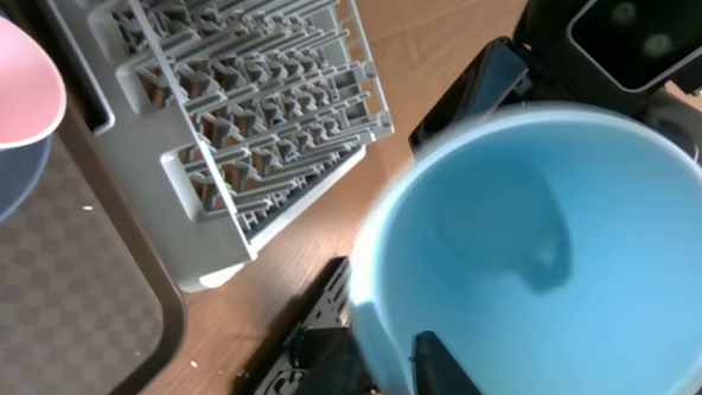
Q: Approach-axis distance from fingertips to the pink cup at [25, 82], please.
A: Close to 0.154m.
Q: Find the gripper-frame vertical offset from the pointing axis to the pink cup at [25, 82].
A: It's 0.044m up.
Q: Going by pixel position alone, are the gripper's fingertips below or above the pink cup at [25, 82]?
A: In the photo, the gripper's fingertips are below the pink cup at [25, 82].
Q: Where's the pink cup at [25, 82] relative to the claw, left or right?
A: Left.
